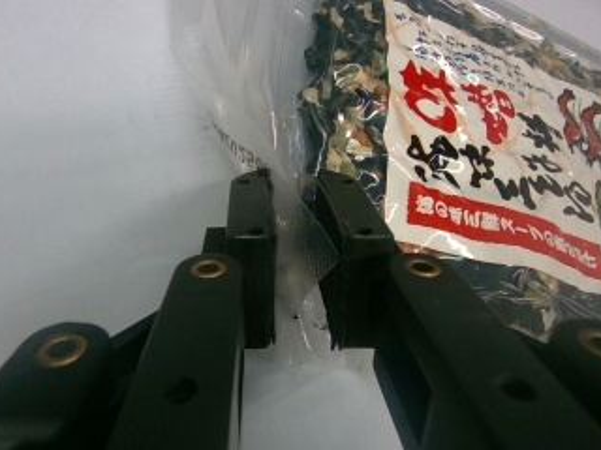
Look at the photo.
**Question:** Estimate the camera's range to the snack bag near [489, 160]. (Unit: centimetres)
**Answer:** 13 centimetres or so.

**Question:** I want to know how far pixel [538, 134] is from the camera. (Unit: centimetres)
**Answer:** 15 centimetres from the camera.

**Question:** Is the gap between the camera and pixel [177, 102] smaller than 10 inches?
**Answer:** Yes

